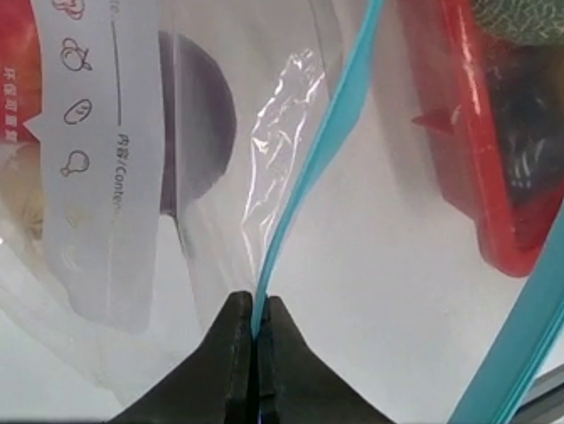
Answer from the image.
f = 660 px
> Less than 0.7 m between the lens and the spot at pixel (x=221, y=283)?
yes
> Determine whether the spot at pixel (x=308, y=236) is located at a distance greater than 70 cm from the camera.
no
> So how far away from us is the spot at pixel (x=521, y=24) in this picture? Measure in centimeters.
27
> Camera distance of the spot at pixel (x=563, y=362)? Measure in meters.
0.46
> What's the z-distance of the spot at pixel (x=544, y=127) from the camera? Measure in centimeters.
33
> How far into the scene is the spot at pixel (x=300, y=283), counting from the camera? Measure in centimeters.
38
